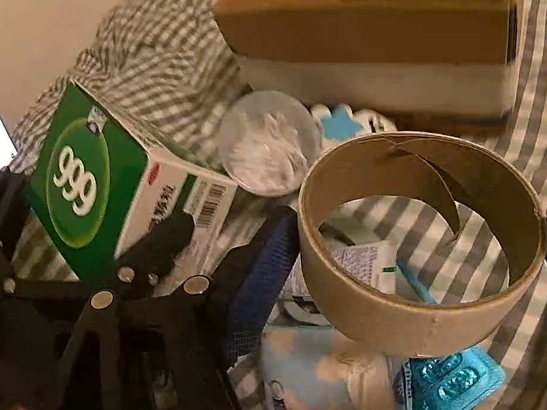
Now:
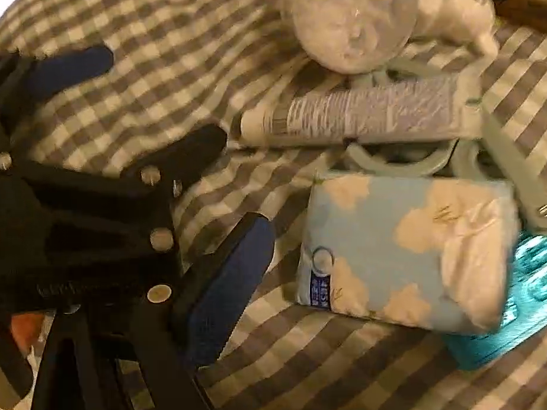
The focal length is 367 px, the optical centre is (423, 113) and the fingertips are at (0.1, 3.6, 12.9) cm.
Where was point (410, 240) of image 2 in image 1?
[326, 375]
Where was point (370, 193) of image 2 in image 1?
[296, 343]
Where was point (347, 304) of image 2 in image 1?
out of view
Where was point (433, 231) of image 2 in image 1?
[339, 369]
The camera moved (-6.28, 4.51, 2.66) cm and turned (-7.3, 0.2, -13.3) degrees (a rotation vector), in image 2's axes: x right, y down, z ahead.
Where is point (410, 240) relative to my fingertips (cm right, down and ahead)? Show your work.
Same point in image 1: (326, 375)
Lens distortion: too large to triangulate
Estimated depth ≈ 11.3 cm
Right of the camera ≈ -0.4 cm
Down from the camera ≈ 4.1 cm
From the fingertips = (right, down, depth) - fingertips = (-0.4, 4.1, 11.3) - (0.1, 3.6, 12.9) = (-0.5, 0.5, -1.6) cm
Between the fingers? yes
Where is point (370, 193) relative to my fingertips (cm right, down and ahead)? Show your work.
Same point in image 1: (296, 343)
Lens distortion: too large to triangulate
Estimated depth ≈ 12.4 cm
Right of the camera = (x - centre x) * depth / focal length = (370 - 423) * 12.4 / 367 = -1.8 cm
Down from the camera = (y - centre y) * depth / focal length = (193 - 113) * 12.4 / 367 = 2.7 cm
From the fingertips = (right, down, depth) - fingertips = (-1.8, 2.7, 12.4) - (0.1, 3.6, 12.9) = (-1.9, -0.9, -0.5) cm
Between the fingers? yes
